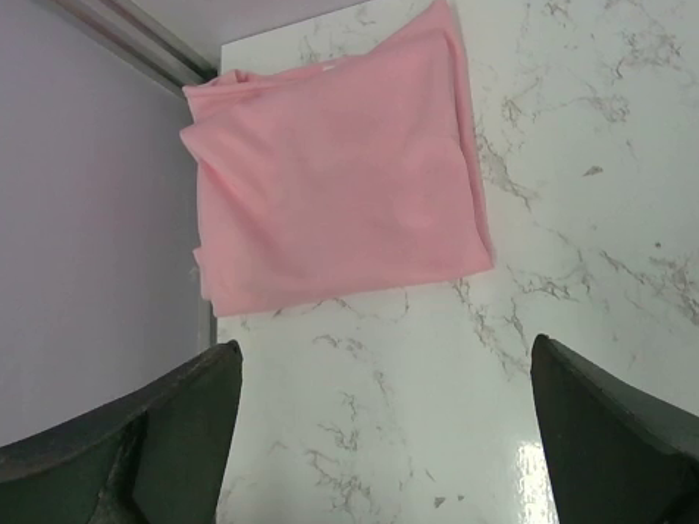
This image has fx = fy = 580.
true width of the pale pink t-shirt @ 339,170 (centimetres)	20.9
the pale pink t-shirt @ 339,170 depth (from camera) (centimetres)	40.4
